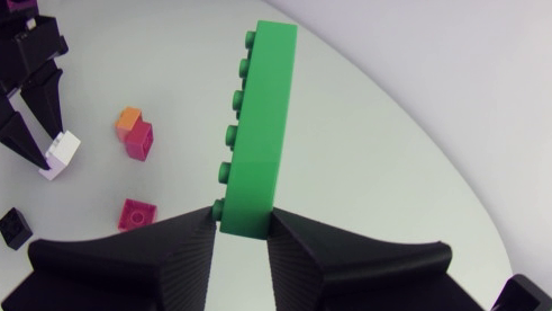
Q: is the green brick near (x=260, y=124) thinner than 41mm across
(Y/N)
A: Y
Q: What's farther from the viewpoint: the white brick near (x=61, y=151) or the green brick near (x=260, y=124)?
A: I'd go with the white brick.
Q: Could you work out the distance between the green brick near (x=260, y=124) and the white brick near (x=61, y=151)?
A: Roughly 194mm in a straight line.
